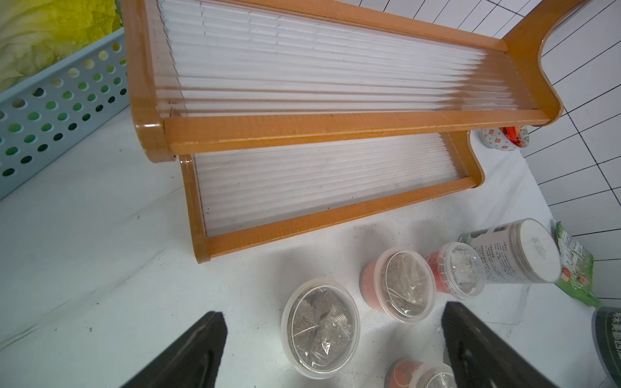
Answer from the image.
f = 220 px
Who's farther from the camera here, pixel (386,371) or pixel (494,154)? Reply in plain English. Pixel (494,154) sits farther back.
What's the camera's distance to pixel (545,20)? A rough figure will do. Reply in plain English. Looks like 27 centimeters.
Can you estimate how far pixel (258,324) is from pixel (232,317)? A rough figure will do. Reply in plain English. Roughly 3 centimeters.
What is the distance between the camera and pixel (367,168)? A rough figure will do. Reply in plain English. Somewhere near 36 centimeters.
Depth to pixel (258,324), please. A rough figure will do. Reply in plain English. Pixel (258,324) sits about 24 centimeters away.
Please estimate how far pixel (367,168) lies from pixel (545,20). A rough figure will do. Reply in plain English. Around 27 centimeters, point to point.
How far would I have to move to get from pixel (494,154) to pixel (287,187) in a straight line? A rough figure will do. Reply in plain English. I get 53 centimeters.
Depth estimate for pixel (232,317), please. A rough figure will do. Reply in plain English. I'd say 24 centimeters.
